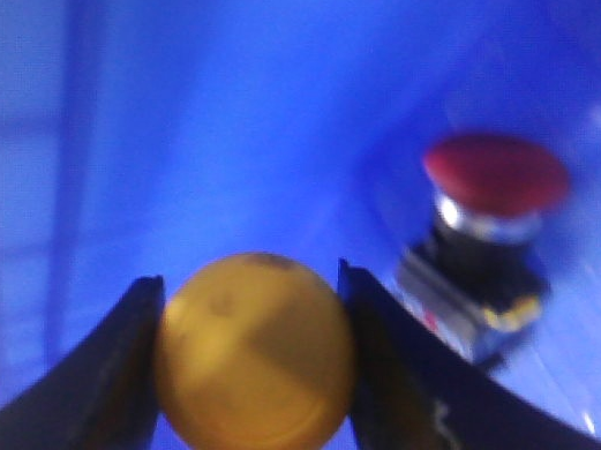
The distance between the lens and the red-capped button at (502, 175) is 15.7 cm.
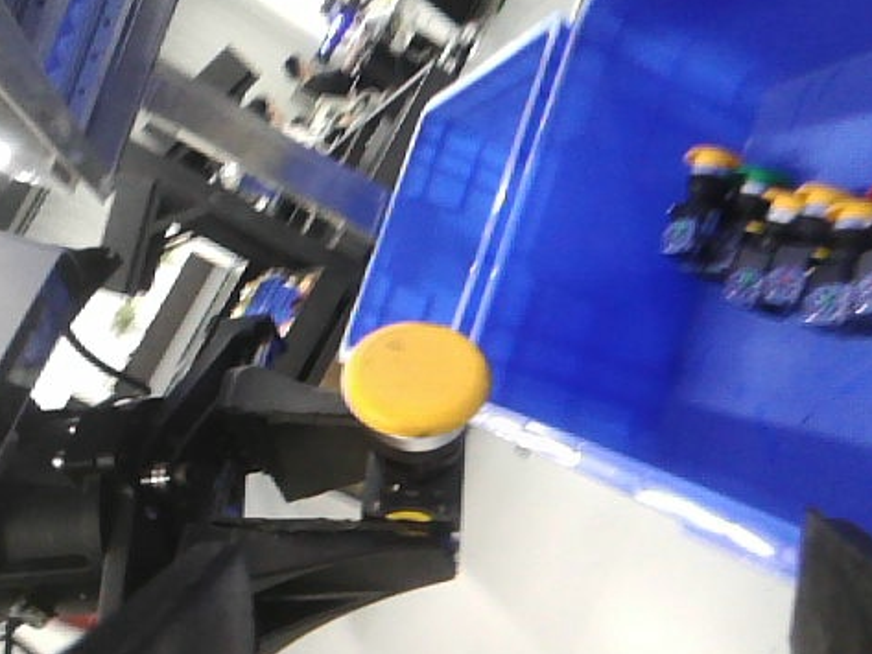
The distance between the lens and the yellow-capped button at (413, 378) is 23.5 cm.
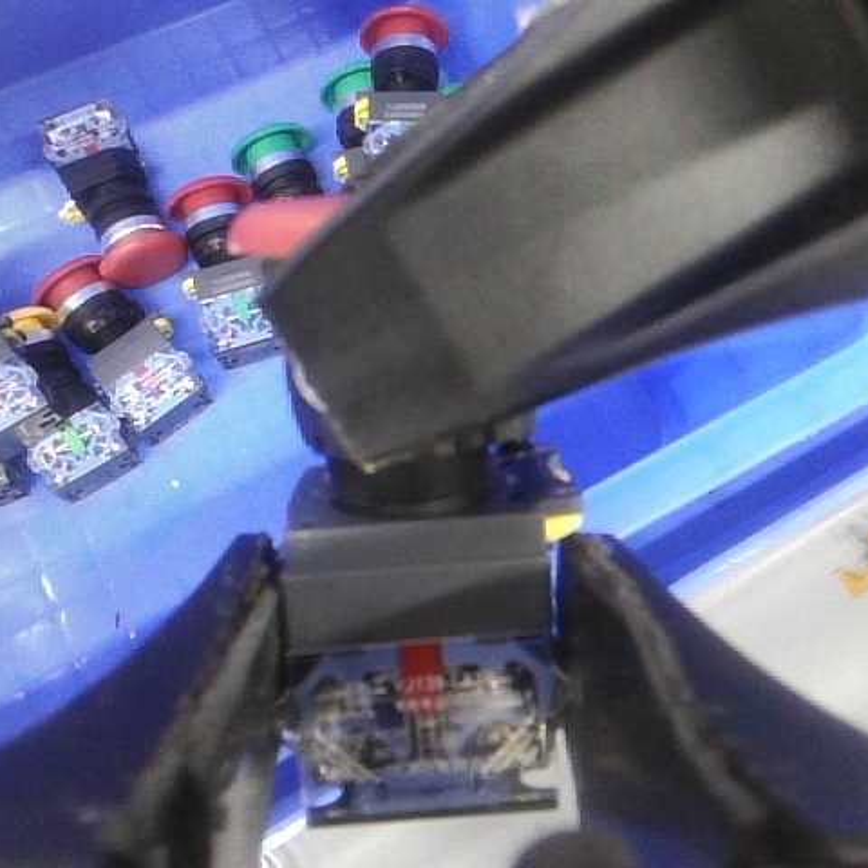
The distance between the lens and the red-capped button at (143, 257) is 37.8 cm.
